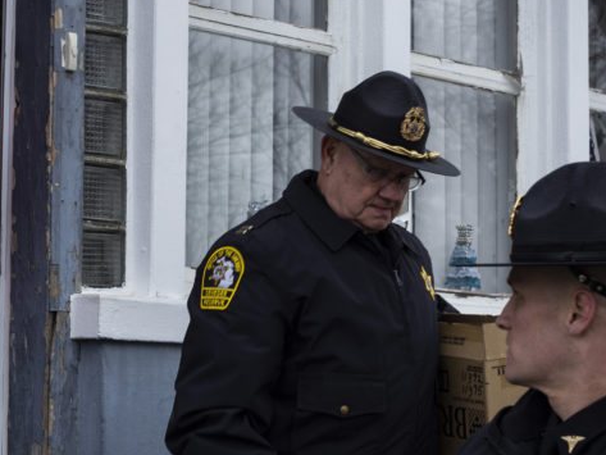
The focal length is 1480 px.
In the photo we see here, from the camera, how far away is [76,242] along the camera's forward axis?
174 inches

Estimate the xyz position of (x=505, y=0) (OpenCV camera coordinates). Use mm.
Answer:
(833, -935, 6175)

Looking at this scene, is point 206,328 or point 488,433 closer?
point 488,433

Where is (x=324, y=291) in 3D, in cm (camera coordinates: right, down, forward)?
(5, 15, 344)

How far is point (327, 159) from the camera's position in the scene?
365cm

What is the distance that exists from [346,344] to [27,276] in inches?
54.9

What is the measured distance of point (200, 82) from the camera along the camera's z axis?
5.00 metres

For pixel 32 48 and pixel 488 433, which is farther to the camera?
pixel 32 48

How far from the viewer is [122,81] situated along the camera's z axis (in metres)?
4.60

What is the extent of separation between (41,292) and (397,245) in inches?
49.1

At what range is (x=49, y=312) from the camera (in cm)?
439

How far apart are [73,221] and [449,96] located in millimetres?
2028

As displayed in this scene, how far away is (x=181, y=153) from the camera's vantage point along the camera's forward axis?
4642 mm

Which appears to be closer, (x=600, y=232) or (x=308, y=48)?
(x=600, y=232)

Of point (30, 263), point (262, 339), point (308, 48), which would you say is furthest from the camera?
point (308, 48)

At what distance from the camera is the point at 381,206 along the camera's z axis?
3.57 meters

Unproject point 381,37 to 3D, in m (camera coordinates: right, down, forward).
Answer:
(0.28, -0.68, 5.32)

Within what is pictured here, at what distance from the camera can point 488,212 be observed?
238 inches

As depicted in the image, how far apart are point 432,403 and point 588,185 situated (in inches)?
64.0

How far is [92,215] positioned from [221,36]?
0.93m

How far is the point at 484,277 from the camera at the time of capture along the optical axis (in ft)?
19.5

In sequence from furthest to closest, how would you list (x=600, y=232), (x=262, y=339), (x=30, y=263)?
(x=30, y=263), (x=262, y=339), (x=600, y=232)

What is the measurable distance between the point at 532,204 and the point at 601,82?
4573mm
